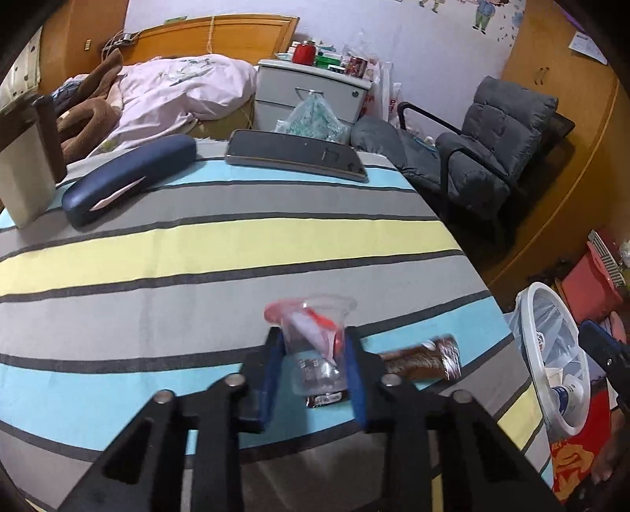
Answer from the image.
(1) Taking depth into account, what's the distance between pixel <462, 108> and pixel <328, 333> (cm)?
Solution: Close to 136.2 cm.
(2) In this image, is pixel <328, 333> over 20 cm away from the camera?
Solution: no
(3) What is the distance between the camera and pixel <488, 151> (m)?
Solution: Maybe 0.495 m.
